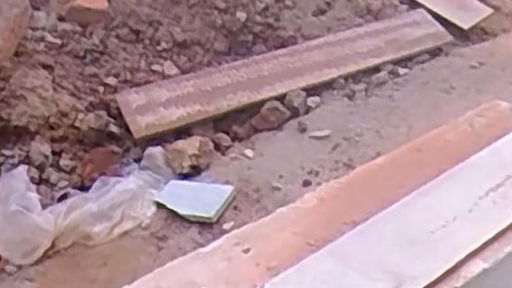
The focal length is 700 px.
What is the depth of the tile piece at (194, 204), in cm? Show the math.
Edges: (154, 196), (229, 204)
Physical size: about 9.8 cm
Apparent size = sqrt((229 - 154)^2 + (204 - 196)^2) = 75 px
Distance = focal length * physical size / apparent size = 700 * 9.8 / 75 = 91.5 cm
